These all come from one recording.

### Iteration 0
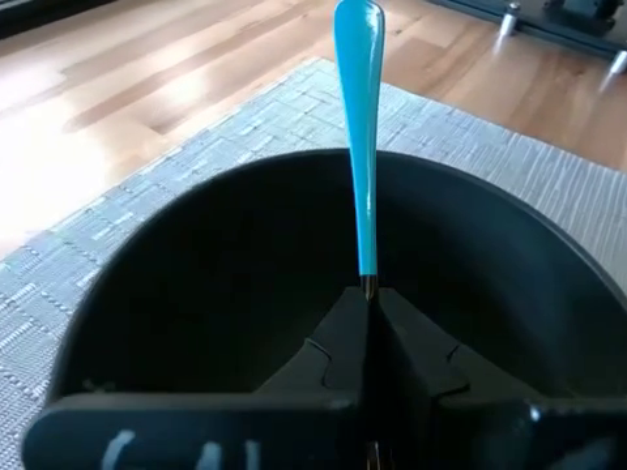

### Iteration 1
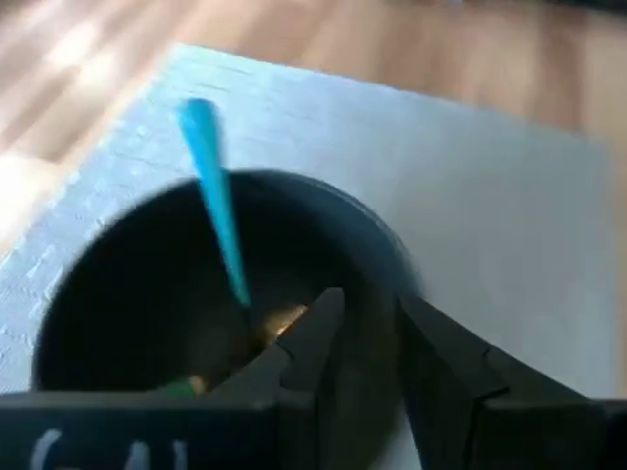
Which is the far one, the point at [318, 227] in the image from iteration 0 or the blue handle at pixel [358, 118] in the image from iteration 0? The point at [318, 227] in the image from iteration 0.
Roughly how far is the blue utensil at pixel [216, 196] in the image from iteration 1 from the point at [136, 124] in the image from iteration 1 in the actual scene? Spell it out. Seventeen centimetres.
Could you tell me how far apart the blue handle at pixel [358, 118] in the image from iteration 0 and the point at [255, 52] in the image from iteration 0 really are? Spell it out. Twenty-seven centimetres.
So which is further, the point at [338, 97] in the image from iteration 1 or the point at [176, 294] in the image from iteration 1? The point at [338, 97] in the image from iteration 1.
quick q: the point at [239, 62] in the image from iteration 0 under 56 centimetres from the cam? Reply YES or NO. YES.
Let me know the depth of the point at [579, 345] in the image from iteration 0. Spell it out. Thirteen centimetres.
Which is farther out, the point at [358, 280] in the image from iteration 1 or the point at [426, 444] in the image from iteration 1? The point at [358, 280] in the image from iteration 1.
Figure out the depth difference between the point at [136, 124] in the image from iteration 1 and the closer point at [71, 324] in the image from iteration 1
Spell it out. Sixteen centimetres.
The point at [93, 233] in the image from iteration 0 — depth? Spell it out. Twenty-two centimetres.
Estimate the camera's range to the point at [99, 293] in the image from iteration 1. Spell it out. Eighteen centimetres.
